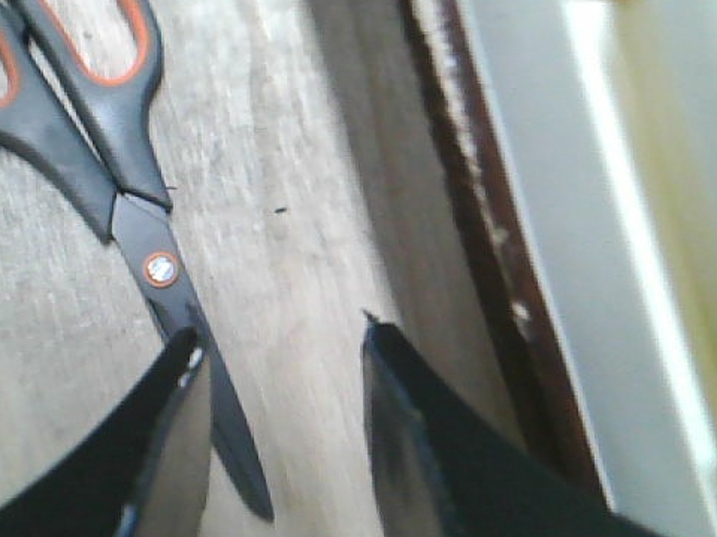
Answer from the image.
whats the distance gripper tips -> the scissors at x=117, y=188
Use centimetres. Leave out the unit.
=> 11.7
